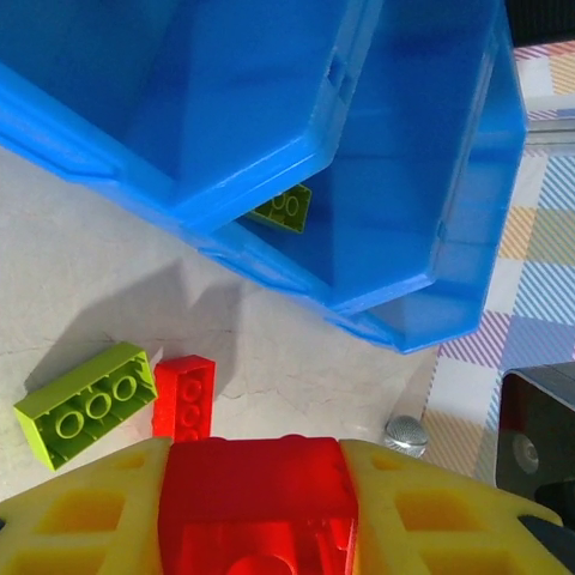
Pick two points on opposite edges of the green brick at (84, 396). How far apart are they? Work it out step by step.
Actual size ≈ 3.5 cm
Edges: (68, 373), (108, 430)
Apparent size = √((108 - 68)² + (430 - 373)²) = 70 px
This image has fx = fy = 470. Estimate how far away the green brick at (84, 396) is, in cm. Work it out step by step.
Depth = focal length · actual size / apparent size = 470 · 3.5 / 70 = 23.5 cm
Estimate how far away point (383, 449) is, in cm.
8.4
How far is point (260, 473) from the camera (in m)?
0.08
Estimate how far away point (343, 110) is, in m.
0.19
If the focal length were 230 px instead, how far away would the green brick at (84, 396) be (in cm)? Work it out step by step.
Depth = focal length · actual size / apparent size = 230 · 3.5 / 70 = 11.5 cm
